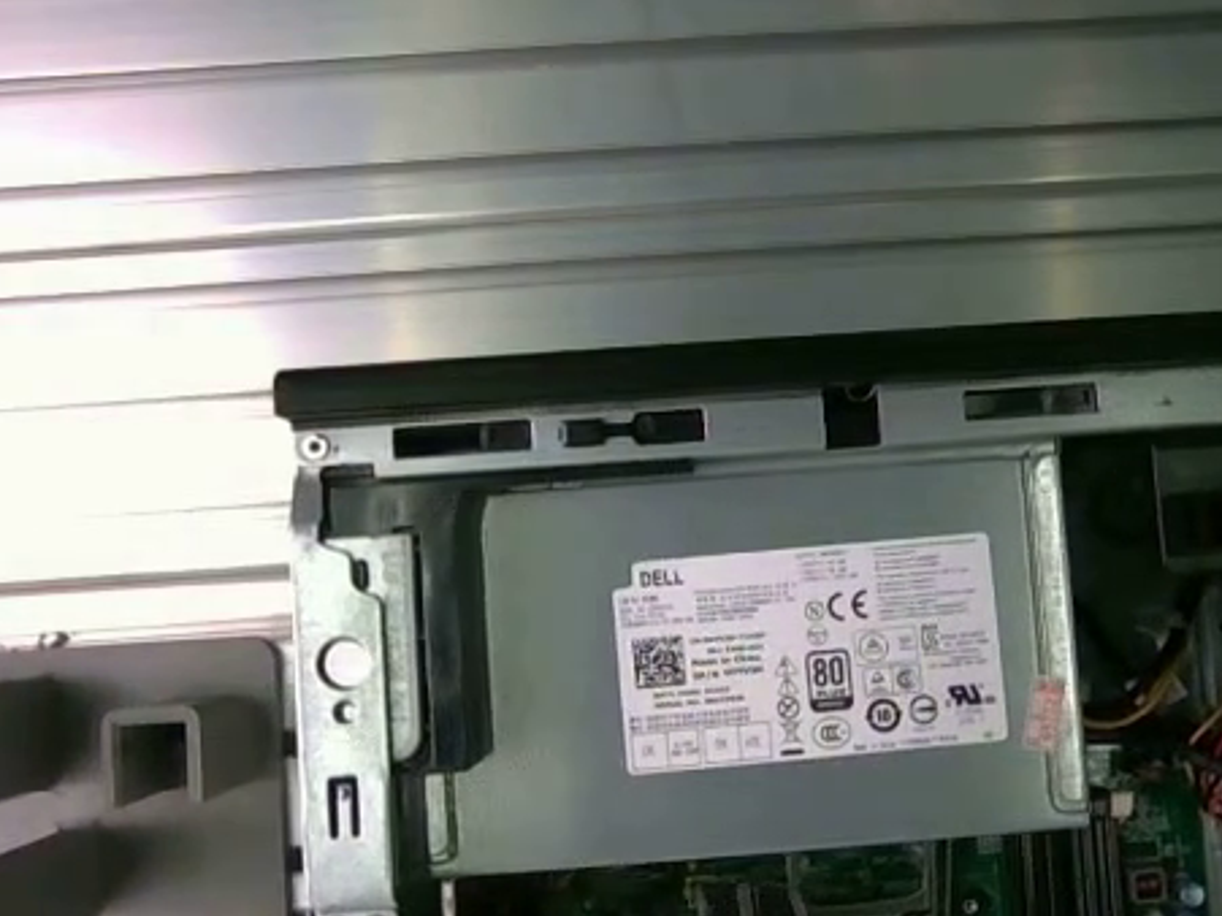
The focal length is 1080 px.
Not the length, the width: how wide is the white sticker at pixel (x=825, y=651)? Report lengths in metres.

0.041 metres

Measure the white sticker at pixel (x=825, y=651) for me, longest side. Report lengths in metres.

0.076 metres

